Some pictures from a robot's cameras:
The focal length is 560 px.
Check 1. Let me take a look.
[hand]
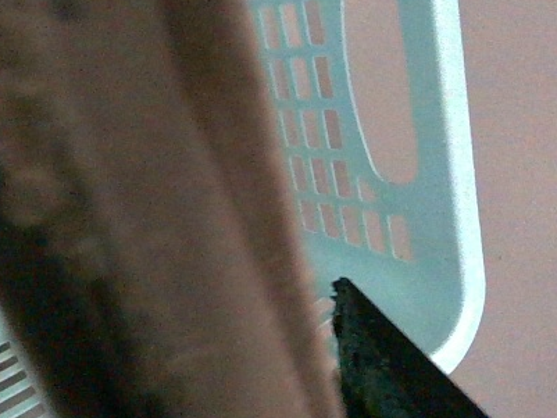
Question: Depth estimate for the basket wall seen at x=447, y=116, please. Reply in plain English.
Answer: The depth is 238 millimeters.

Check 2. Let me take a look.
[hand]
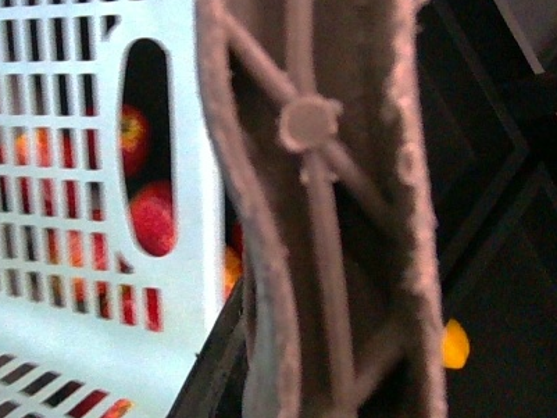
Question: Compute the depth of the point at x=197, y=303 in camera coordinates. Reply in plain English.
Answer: The camera is 263 millimeters from the point at x=197, y=303.

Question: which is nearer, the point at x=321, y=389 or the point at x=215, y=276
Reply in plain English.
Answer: The point at x=321, y=389 is closer to the camera.

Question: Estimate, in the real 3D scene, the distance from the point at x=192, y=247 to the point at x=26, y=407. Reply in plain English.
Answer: Somewhere around 116 millimeters.

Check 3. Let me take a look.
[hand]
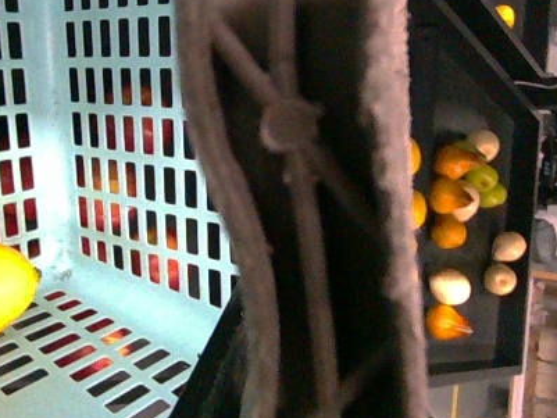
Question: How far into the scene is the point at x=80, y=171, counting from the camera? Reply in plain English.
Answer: I'd say 339 millimeters.

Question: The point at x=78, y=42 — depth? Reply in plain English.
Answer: Close to 309 millimeters.

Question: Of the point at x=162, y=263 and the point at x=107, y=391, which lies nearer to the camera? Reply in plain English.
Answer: Pretty sure it's the point at x=107, y=391.

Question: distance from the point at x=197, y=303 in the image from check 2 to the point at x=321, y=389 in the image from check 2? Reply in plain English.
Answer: It's about 195 millimeters.

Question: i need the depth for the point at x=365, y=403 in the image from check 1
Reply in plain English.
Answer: Close to 84 millimeters.

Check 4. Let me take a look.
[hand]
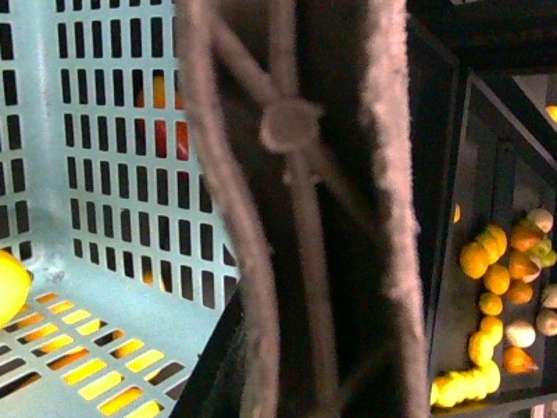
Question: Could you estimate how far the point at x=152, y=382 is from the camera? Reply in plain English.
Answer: About 277 millimeters.

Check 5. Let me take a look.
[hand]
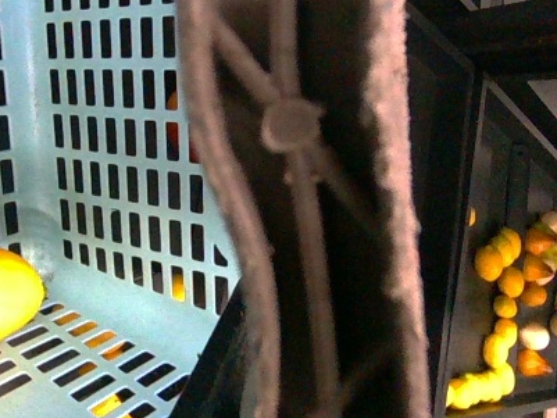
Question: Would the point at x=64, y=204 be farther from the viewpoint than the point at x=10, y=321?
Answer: Yes

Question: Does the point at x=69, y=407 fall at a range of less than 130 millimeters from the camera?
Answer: No

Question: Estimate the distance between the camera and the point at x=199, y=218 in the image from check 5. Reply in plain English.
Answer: Its depth is about 279 millimeters.

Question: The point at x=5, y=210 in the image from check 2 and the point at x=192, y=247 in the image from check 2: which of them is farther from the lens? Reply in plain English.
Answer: The point at x=5, y=210 in the image from check 2 is farther.

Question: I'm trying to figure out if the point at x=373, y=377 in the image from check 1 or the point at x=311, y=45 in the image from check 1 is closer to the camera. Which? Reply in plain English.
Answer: The point at x=373, y=377 in the image from check 1 is nearer the lens.

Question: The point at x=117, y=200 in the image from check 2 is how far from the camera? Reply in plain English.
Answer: Its depth is about 279 millimeters.

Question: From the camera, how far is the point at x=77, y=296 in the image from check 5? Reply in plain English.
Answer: Close to 339 millimeters.

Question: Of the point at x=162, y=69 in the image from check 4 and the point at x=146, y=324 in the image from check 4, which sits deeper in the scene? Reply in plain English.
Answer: The point at x=146, y=324 in the image from check 4 is more distant.

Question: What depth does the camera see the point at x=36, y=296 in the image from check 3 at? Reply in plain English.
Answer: 342 millimeters or so.

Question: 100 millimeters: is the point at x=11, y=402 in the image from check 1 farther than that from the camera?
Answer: Yes

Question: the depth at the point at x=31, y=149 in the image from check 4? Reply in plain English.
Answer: About 328 millimeters from the camera.

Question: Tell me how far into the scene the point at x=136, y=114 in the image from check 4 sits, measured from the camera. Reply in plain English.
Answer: It's 288 millimeters away.

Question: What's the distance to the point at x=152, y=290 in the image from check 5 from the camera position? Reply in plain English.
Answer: I'd estimate 310 millimeters.

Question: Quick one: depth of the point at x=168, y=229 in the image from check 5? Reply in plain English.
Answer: It's about 295 millimeters away.

